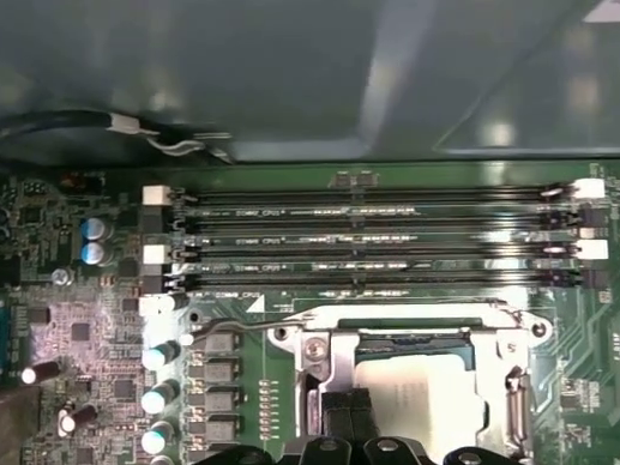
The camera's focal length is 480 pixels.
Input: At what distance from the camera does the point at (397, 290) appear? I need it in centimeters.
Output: Depth: 17.3 cm.
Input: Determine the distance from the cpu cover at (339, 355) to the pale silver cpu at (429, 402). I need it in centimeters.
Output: Somewhere around 3.5 cm.
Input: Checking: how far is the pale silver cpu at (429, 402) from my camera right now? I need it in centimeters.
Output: It's about 16.4 cm away.
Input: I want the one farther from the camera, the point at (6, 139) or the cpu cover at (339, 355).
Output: The cpu cover at (339, 355) is the farther one.
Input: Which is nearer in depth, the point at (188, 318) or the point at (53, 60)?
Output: I'd say the point at (53, 60).
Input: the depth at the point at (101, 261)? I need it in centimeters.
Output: Around 17.3 cm.
